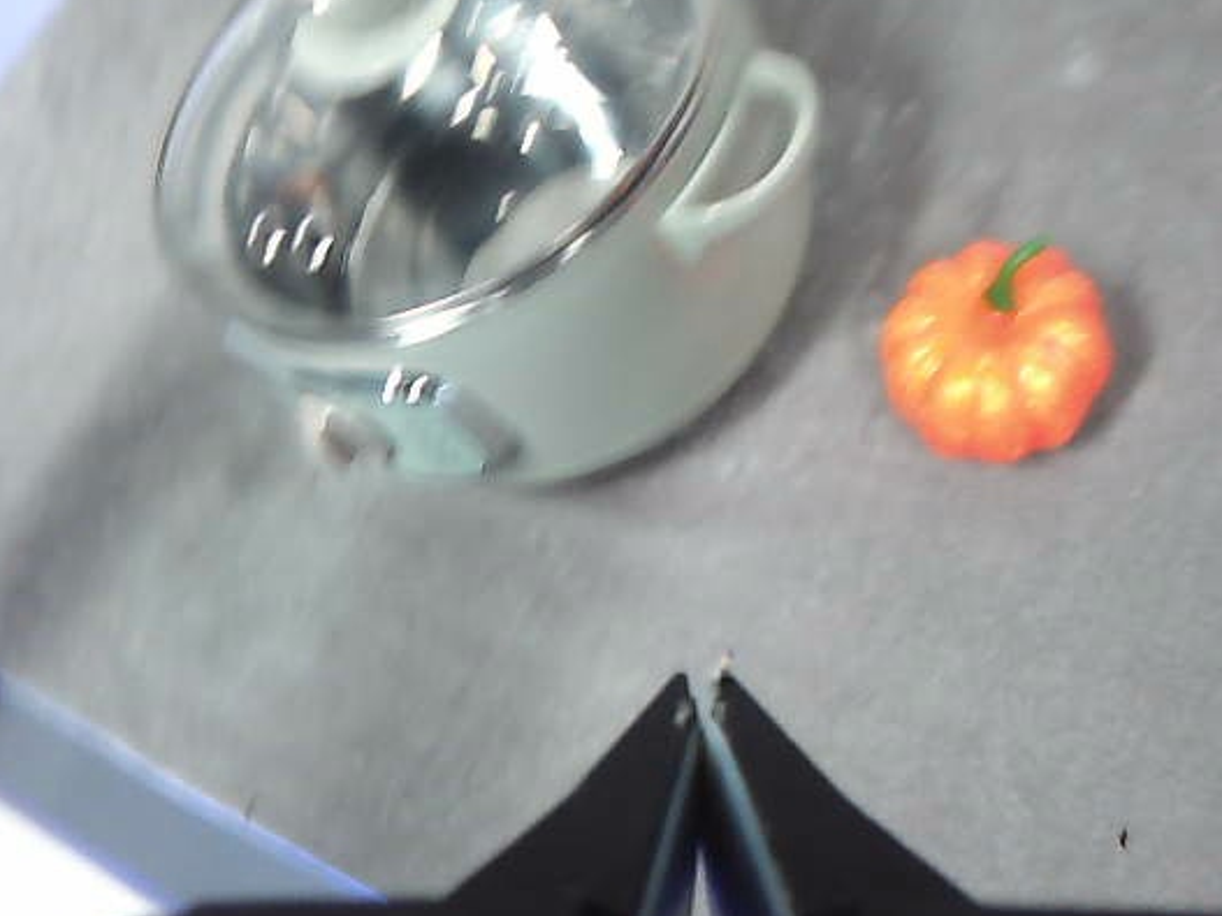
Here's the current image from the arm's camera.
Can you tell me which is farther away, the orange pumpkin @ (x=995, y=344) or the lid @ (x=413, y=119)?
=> lid
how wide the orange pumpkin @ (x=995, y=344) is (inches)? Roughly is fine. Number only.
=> 3
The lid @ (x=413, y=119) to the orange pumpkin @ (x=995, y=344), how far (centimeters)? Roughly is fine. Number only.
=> 30
